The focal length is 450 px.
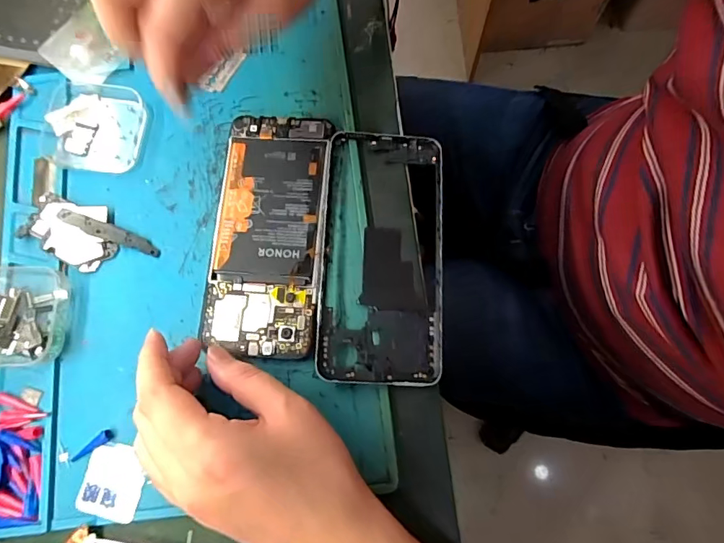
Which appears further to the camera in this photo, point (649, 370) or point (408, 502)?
point (649, 370)

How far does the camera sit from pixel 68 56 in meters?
0.335

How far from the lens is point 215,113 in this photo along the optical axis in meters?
0.329

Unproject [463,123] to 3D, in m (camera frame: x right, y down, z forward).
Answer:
(0.135, -0.196, 0.597)

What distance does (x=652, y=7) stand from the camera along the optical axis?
3.592 ft

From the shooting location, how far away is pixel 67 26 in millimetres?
341

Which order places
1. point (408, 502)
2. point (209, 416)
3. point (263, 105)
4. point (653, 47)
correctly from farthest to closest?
point (653, 47)
point (263, 105)
point (408, 502)
point (209, 416)

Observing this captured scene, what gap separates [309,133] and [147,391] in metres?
0.191

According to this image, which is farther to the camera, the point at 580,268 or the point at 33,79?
the point at 580,268

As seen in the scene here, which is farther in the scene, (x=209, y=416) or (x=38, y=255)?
(x=38, y=255)

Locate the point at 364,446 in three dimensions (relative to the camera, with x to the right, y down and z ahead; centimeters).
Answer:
(0.1, 10.6, 27.3)

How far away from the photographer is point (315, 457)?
8.61 inches

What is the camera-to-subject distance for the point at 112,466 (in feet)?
0.900

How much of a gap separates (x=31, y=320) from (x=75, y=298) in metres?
0.029

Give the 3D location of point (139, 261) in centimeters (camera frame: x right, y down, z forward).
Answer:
(-14.9, -0.7, 30.2)

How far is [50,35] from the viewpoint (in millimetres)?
337

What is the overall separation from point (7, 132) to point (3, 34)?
78 millimetres

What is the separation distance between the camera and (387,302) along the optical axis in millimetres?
289

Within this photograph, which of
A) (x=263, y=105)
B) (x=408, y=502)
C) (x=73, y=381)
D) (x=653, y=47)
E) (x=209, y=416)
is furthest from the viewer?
(x=653, y=47)

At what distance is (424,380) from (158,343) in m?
0.155

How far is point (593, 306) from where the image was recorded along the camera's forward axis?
421 mm

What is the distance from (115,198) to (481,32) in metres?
1.064

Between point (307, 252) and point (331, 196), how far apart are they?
46mm
